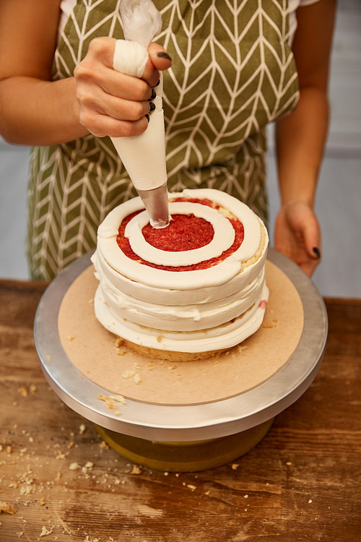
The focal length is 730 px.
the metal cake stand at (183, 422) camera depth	26 in
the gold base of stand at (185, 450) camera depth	29 in
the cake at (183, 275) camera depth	27 in
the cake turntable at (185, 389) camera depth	28 in
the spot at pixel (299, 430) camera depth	31 in
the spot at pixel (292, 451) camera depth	30 in
